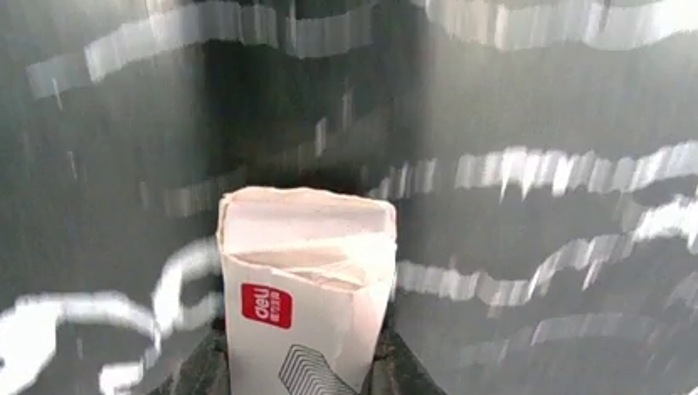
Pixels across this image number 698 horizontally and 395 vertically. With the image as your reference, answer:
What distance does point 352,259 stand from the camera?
0.118 meters

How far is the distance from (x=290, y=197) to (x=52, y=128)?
0.041 metres

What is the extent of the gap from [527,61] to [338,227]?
3.9cm

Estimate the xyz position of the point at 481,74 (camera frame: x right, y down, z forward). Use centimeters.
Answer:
(2.1, -1.9, 11.8)

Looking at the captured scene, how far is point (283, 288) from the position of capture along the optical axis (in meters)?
0.119

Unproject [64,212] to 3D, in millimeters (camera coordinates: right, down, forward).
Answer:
(-51, 3, 130)

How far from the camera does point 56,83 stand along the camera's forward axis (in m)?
0.117

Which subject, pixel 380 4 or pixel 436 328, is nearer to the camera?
pixel 380 4

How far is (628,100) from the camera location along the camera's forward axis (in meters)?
0.120

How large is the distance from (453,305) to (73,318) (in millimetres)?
76

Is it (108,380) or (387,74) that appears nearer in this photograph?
(387,74)

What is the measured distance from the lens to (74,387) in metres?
0.155

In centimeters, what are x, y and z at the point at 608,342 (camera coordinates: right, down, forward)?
(5.4, 3.0, 15.1)

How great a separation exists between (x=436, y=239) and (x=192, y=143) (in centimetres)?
4.7

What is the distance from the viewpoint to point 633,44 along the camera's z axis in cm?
11.5

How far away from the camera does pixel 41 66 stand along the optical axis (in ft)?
0.377

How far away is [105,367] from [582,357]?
10.2 cm

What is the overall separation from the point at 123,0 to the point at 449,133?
5.5cm

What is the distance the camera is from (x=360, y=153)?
0.125 meters

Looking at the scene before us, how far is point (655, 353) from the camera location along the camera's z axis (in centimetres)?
15.3

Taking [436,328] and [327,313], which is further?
[436,328]
